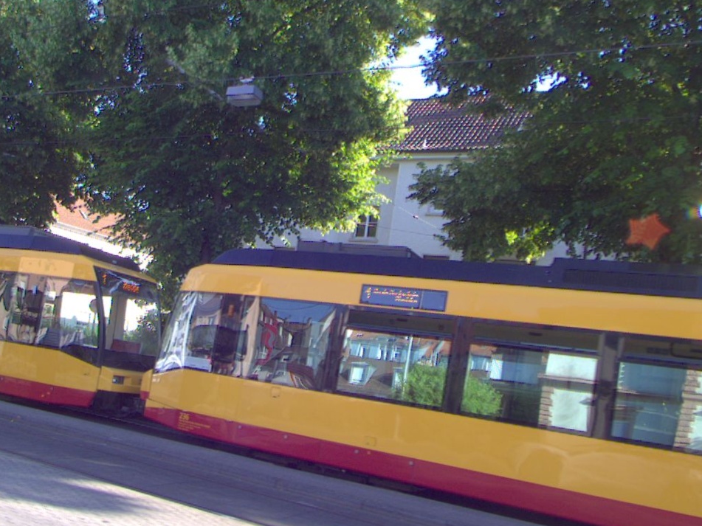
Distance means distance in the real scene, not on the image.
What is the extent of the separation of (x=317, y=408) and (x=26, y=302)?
6432 millimetres

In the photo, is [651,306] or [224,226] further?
[224,226]

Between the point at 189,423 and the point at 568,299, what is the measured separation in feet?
19.4

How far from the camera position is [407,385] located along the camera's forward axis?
10.4m

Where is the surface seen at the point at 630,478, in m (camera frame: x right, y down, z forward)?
(3.22, 2.45, 8.87)

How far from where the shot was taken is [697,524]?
8.53 m

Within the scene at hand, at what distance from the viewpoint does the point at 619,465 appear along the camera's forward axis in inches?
352

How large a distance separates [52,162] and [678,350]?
725 inches

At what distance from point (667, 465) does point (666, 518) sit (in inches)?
22.5

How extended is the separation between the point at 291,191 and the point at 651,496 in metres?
12.0

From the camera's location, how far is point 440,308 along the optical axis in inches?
399

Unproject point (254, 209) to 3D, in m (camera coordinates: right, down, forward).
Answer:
(-2.42, -1.27, 18.09)

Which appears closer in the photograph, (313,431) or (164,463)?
(164,463)

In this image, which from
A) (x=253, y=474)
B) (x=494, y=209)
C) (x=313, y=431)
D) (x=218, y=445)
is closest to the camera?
(x=253, y=474)

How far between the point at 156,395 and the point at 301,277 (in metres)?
3.35

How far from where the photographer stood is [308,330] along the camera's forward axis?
13.5 metres

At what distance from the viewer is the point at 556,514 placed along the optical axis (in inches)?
355

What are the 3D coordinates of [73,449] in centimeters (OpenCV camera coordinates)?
(-375, 242, 928)

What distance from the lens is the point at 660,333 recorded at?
915 centimetres

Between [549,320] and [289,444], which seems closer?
[549,320]

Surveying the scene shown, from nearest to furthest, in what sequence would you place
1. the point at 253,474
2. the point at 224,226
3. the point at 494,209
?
the point at 253,474
the point at 494,209
the point at 224,226

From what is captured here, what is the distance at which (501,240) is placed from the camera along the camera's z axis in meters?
16.8

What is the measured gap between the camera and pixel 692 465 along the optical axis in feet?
28.5
